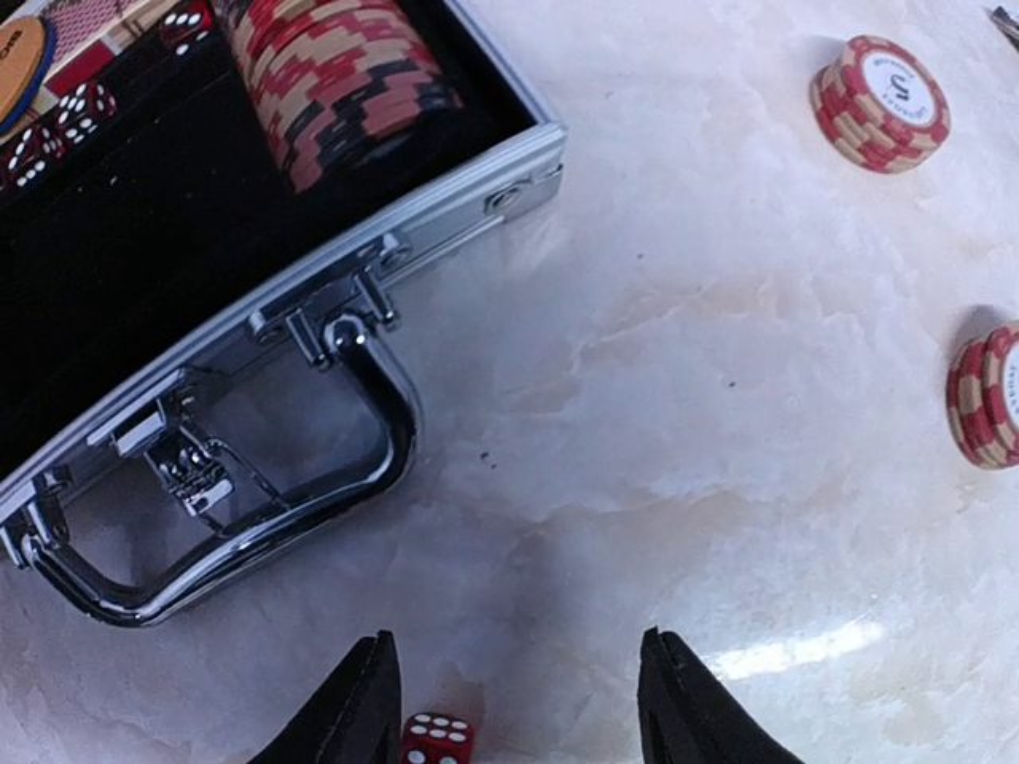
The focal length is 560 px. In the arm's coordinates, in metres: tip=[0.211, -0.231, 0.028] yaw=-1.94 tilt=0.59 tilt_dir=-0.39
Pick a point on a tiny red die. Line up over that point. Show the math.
Tiny red die: pixel (435, 740)
Going straight down, the gripper lands at: (515, 622)
Offset right in the image ~ -0.017 m
Offset up in the image ~ -0.027 m
Image right, in the arm's axes = (cos(yaw), sin(yaw)) = (cos(-1.94), sin(-1.94)) = (-0.361, -0.933)
Image up, in the arm's axes = (-sin(yaw), cos(yaw)) = (0.933, -0.361)
Move = offset right * image right + offset up * image up = -0.017 * (-0.361, -0.933) + (-0.027) * (0.933, -0.361) = (-0.019, 0.026) m
Target = tip + move = (0.211, -0.231) + (-0.019, 0.026) = (0.192, -0.205) m
Length of the move = sqrt((-0.019)**2 + 0.026**2) = 0.032 m
Lined up to begin with (within 0.02 m)? 0.032 >= 0.02, so no
